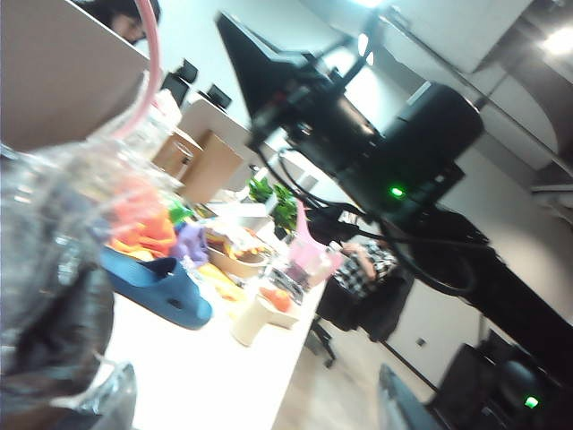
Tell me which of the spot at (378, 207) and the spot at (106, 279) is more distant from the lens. the spot at (378, 207)
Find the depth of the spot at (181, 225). about 39.7 inches
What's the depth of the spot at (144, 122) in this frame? about 35.8 inches
